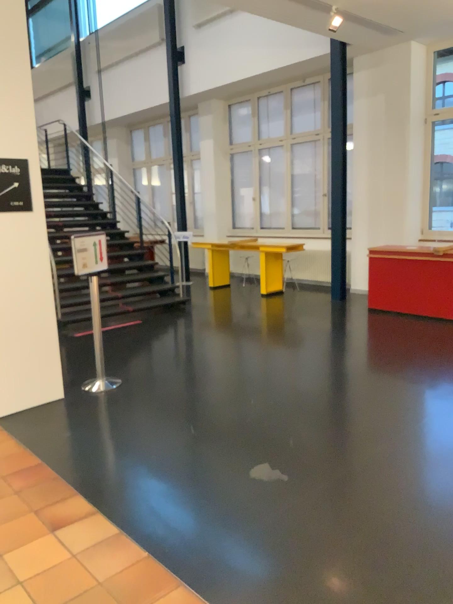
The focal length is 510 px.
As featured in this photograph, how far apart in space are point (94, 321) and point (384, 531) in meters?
2.81

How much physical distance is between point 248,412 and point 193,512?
4.19 ft

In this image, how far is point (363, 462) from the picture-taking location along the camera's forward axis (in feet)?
9.90

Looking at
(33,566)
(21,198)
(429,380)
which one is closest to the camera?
(33,566)

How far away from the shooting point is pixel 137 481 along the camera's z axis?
2912mm

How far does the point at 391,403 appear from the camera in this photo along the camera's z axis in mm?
3861

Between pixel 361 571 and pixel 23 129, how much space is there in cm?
364

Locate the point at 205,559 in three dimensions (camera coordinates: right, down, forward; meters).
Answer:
(-0.09, 1.17, 2.25)

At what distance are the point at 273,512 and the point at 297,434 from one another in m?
0.91

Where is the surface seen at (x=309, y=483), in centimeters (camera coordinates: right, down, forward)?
(47, 105, 282)

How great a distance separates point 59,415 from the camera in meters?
3.89

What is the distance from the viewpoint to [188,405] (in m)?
3.98

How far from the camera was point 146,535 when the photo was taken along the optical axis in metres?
2.43

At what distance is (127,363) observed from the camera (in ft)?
16.3

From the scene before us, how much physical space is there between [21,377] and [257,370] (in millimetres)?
2027

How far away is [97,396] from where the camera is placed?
4199 millimetres

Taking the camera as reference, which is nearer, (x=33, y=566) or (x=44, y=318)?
(x=33, y=566)

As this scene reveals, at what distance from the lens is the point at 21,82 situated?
385 cm

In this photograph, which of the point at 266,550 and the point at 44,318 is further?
the point at 44,318

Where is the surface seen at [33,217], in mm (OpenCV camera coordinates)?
(-1502, -611, 3949)

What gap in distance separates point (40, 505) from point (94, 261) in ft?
7.36

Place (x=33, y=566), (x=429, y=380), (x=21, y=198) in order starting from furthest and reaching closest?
1. (x=429, y=380)
2. (x=21, y=198)
3. (x=33, y=566)

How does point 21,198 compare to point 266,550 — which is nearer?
point 266,550
